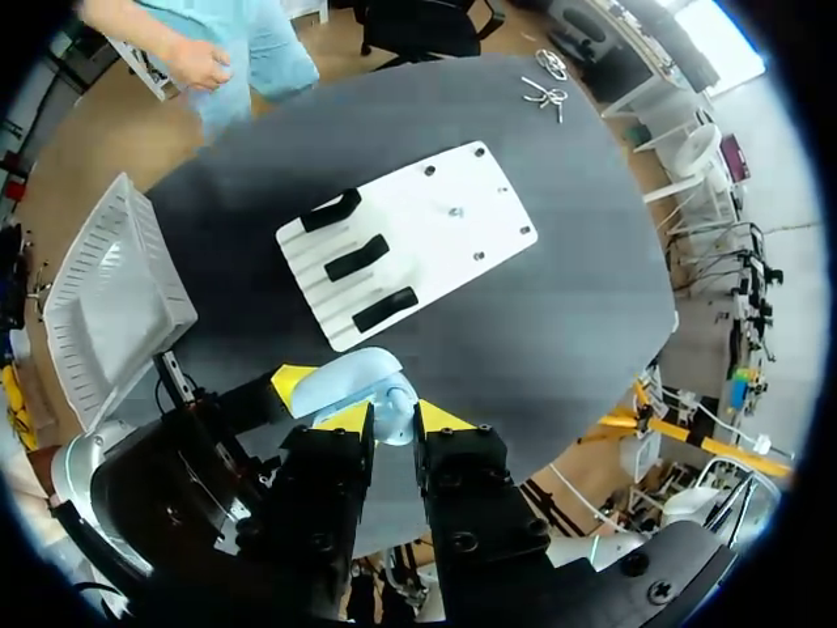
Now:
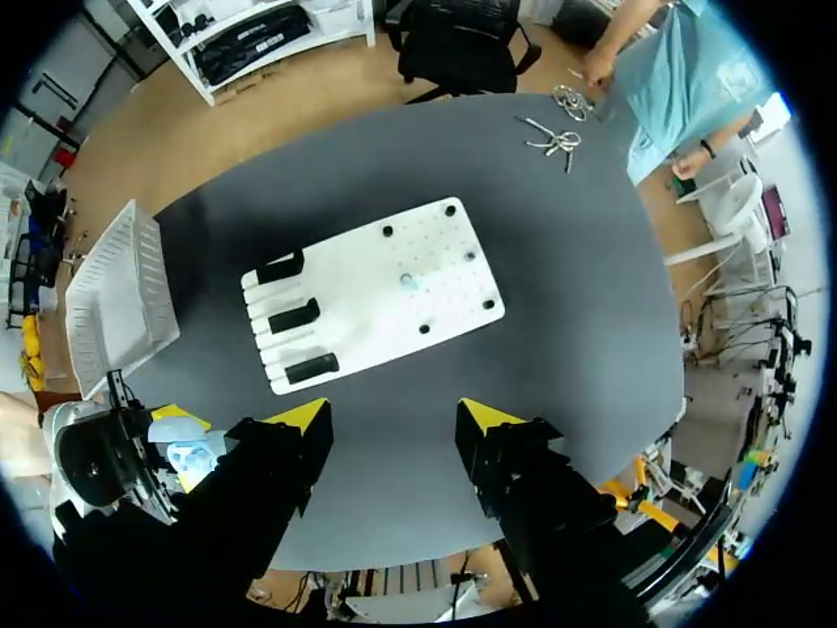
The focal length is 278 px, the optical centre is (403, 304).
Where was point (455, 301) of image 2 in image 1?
[498, 229]
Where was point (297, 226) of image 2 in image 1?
[331, 174]
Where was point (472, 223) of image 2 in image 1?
[498, 162]
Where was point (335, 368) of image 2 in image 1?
[409, 303]
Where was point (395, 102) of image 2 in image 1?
[359, 72]
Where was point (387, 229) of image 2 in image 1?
[430, 169]
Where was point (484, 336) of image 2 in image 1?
[527, 259]
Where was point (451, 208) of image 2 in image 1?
[480, 150]
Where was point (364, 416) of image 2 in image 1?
[434, 354]
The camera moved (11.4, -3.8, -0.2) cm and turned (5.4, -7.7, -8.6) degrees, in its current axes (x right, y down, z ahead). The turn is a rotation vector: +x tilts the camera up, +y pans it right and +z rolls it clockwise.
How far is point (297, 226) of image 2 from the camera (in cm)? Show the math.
Match in image 1: (331, 174)
Lens distortion: too large to triangulate
Estimated depth: about 33.0 cm
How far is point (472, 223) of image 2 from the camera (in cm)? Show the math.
Match in image 1: (498, 162)
Lens distortion: too large to triangulate
Estimated depth: about 33.1 cm
